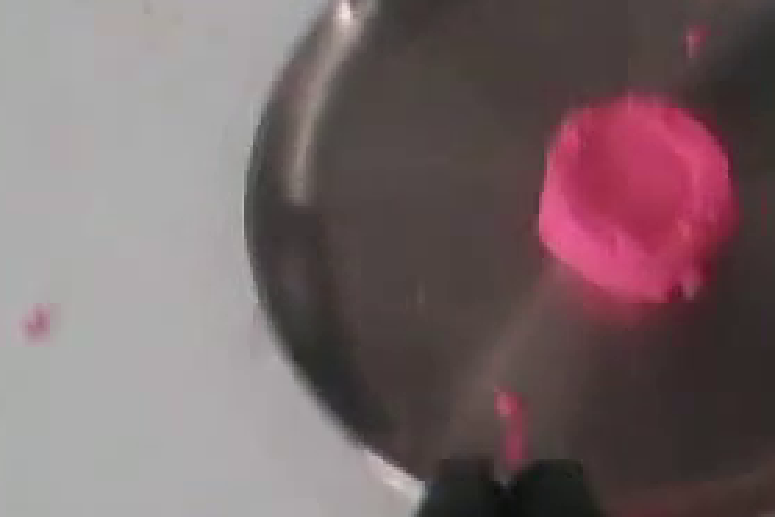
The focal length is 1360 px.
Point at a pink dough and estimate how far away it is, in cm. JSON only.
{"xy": [640, 195], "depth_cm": 46.4}
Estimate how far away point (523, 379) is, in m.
0.454
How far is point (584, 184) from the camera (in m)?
0.465
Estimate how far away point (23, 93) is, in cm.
53.3
